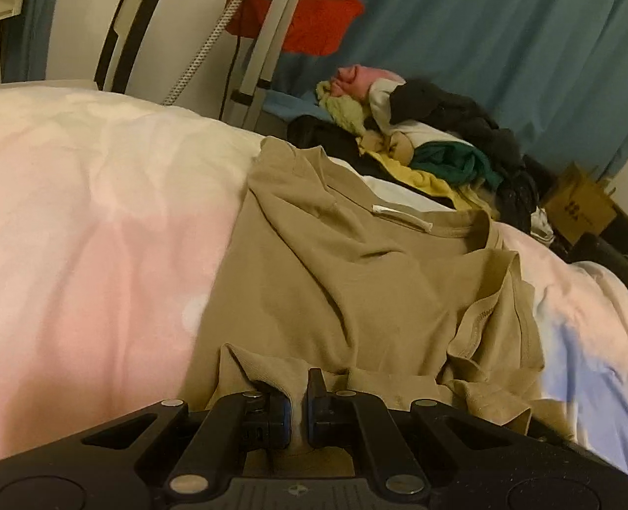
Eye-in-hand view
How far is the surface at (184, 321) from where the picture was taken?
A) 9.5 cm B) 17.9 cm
B
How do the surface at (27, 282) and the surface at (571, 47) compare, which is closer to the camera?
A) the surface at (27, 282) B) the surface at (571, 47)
A
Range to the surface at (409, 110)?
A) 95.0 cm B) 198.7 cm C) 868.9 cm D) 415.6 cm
A
